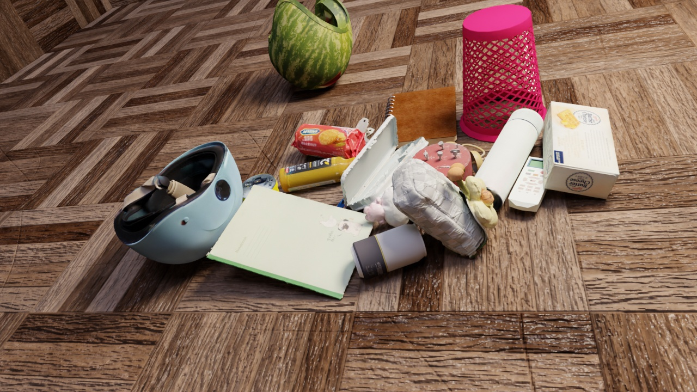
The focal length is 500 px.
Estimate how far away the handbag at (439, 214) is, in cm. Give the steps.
Opposite edges: (396, 171), (483, 245)
Actual size across the line of sight ≈ 18.4 cm
Size in the image = √((483 − 396)² + (245 − 171)²) = 114 px
Distance = focal length × actual size ÷ size in the image = 500 × 18.4 ÷ 114 = 80.7 cm
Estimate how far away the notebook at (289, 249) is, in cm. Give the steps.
Opposite edges: (226, 225), (355, 266)
Actual size across the line of sight ≈ 24.0 cm
Size in the image = √((355 − 226)² + (266 − 225)²) = 135 px
Distance = focal length × actual size ÷ size in the image = 500 × 24.0 ÷ 135 = 88.9 cm
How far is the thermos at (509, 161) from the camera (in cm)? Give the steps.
Opposite edges: (531, 109), (489, 189)
Actual size across the line of sight ≈ 16.5 cm
Size in the image = √((531 − 489)² + (189 − 109)²) = 90 px
Distance = focal length × actual size ÷ size in the image = 500 × 16.5 ÷ 90 = 91.7 cm
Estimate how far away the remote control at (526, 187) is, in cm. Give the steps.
Opposite edges: (539, 157), (520, 210)
Actual size across the line of sight ≈ 9.9 cm
Size in the image = √((539 − 520)² + (210 − 157)²) = 56 px
Distance = focal length × actual size ÷ size in the image = 500 × 9.9 ÷ 56 = 88.4 cm
